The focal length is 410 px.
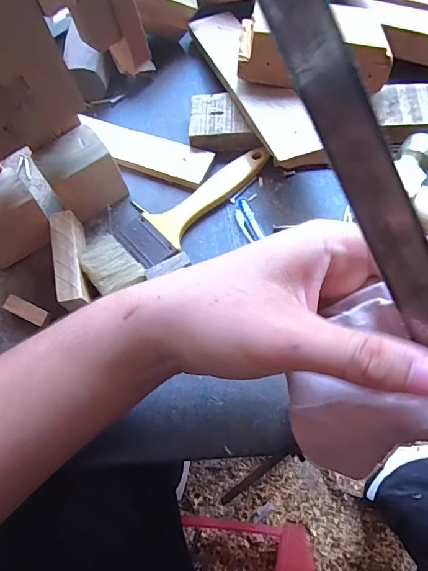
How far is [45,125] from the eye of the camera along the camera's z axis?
0.830 feet

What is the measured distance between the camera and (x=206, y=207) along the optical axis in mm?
317

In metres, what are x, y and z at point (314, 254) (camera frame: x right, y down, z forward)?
(0.042, -0.013, 0.172)

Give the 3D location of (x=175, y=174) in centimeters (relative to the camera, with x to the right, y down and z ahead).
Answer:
(-3.1, -8.9, 32.9)

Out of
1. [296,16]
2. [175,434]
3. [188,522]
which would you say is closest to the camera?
[296,16]

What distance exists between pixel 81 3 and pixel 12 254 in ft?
0.565

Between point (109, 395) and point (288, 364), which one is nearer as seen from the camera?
point (288, 364)

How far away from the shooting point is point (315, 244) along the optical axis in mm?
173

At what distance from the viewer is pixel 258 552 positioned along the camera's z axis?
820mm

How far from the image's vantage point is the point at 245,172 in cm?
32.6

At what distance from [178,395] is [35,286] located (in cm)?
13.5

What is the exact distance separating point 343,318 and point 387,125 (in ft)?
0.684

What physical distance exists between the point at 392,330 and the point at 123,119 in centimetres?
29.8

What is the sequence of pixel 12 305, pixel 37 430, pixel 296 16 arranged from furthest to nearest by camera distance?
1. pixel 12 305
2. pixel 37 430
3. pixel 296 16

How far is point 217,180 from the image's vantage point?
1.058ft

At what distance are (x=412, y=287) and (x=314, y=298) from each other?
0.124 feet

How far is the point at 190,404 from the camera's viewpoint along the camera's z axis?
0.865 ft

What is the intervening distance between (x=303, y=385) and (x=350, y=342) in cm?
3.9

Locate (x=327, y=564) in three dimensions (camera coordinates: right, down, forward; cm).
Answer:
(22.8, 55.8, 82.5)

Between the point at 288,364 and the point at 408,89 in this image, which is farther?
the point at 408,89

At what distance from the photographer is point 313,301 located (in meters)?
0.174

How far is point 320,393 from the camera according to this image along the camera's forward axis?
18.0 centimetres

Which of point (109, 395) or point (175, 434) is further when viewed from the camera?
point (175, 434)
